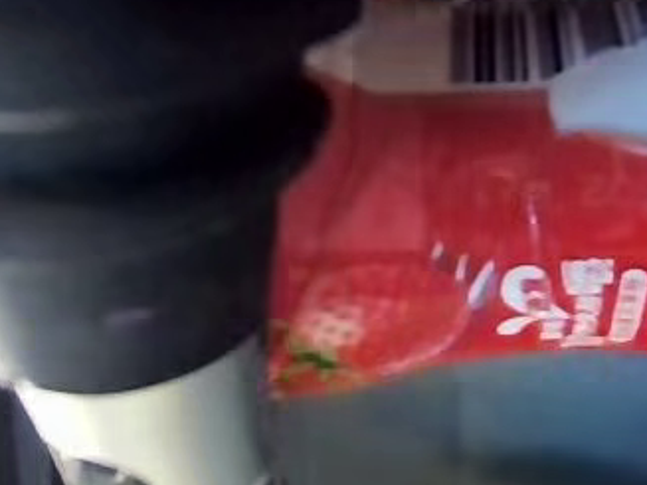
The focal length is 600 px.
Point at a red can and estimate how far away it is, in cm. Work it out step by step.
Location: (642, 169)
Opposite edges: (566, 0), (587, 350)
Apparent size = √((587 - 566)² + (350 - 0)²) = 351 px
Real size ≈ 5.1 cm
Distance = focal length × real size / apparent size = 600 × 5.1 / 351 = 8.7 cm
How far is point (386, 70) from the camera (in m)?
0.083
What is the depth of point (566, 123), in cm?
8.0
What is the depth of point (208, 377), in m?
0.072
